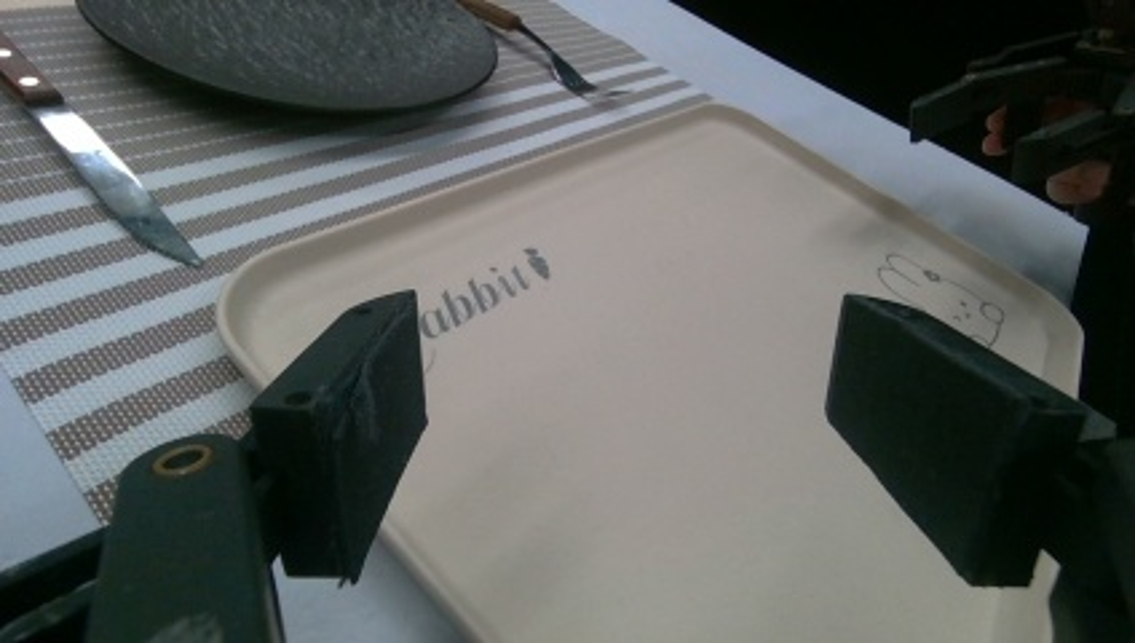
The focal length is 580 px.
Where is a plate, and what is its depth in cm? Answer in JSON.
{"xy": [327, 54], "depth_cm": 32.4}
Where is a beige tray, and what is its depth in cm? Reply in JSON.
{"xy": [641, 502], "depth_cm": 18.7}
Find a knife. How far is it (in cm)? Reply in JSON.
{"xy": [135, 210], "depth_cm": 21.5}
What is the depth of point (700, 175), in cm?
35.6
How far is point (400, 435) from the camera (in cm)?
8.7
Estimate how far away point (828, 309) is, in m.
0.294
